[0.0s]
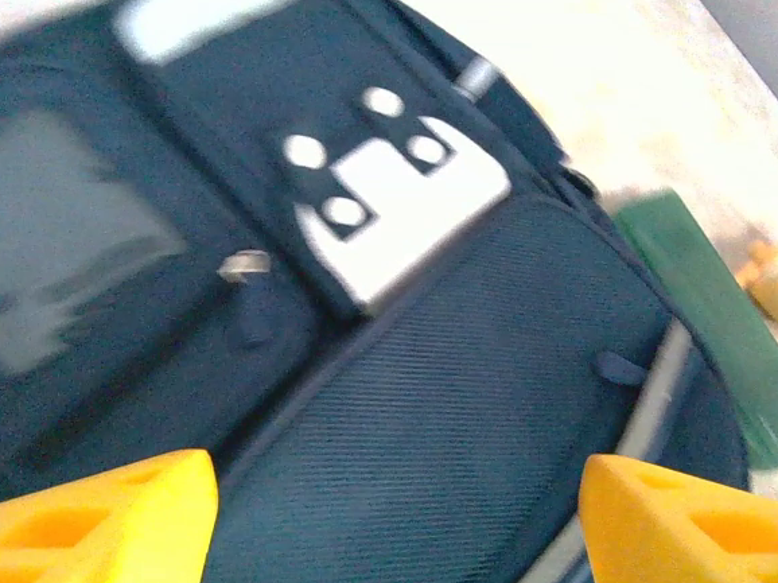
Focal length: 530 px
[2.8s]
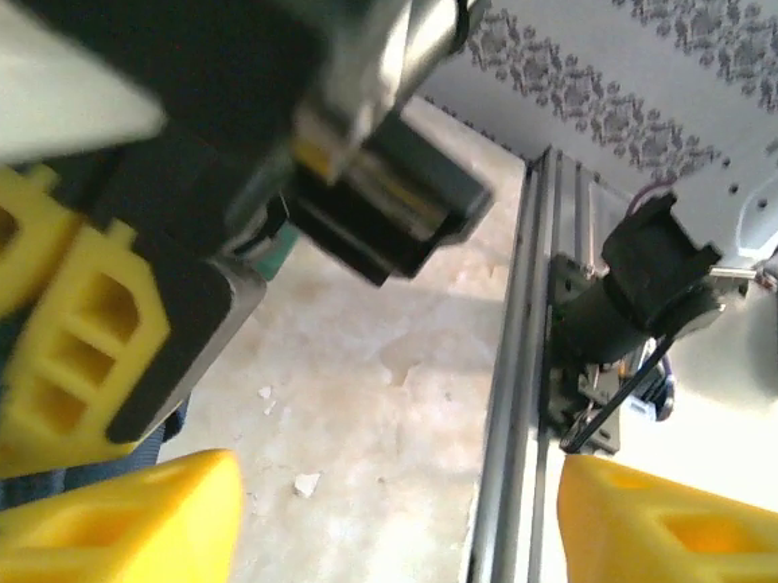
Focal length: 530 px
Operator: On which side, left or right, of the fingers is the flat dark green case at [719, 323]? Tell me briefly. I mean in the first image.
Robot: Right, no doubt.
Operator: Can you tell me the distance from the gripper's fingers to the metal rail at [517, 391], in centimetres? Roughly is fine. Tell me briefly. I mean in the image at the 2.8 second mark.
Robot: Close to 33 centimeters.
